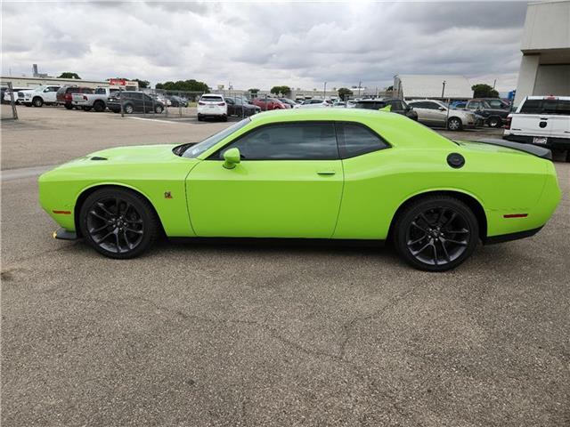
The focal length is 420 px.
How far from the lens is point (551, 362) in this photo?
101 inches

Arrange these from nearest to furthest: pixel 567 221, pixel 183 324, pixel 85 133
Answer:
pixel 183 324 → pixel 567 221 → pixel 85 133

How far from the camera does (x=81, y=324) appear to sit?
292 centimetres

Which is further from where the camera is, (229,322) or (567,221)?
(567,221)

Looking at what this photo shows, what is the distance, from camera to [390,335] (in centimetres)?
284

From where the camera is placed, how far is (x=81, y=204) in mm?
3986

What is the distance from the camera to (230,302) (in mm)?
3242

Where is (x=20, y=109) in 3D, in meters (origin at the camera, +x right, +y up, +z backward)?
(-17.83, 6.98, -28.05)

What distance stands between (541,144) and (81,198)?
11478 millimetres

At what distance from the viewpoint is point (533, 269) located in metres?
3.96

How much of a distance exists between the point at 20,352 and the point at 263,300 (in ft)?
5.37

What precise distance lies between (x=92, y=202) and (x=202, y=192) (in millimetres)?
1077

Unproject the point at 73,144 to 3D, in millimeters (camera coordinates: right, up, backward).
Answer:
(-6293, 2053, -12398)

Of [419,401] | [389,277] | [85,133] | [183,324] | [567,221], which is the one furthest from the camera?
[85,133]

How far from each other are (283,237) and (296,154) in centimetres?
79

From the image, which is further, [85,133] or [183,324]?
[85,133]

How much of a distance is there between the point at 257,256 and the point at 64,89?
32.8 meters

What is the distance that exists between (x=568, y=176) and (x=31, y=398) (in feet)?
34.2

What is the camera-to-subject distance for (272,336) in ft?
9.18

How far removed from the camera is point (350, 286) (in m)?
3.54

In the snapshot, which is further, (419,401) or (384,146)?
(384,146)

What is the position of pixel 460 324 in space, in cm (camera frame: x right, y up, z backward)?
(127, -80, -300)

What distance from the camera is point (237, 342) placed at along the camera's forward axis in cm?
273
